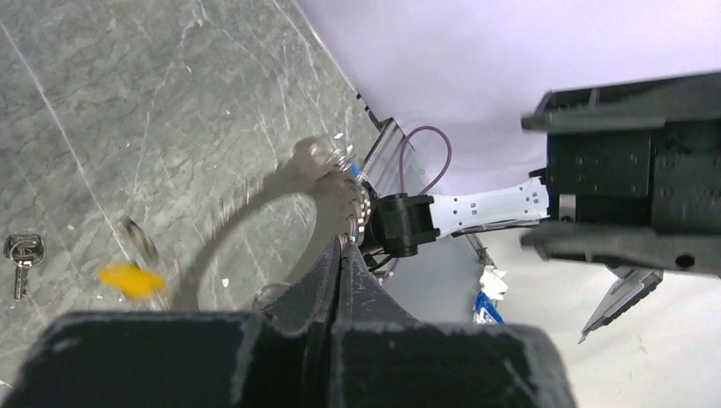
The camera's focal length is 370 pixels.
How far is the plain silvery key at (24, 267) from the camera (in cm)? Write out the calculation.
Physical size ≈ 5.0 cm
Endpoints: (24, 234), (24, 295)
Size in the image = 295 - 234 = 61 px
Distance from the camera = focal length * physical size / size in the image = 370 * 5.0 / 61 = 30.3 cm
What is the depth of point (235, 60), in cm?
50.5
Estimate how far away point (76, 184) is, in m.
0.34
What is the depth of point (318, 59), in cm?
63.9
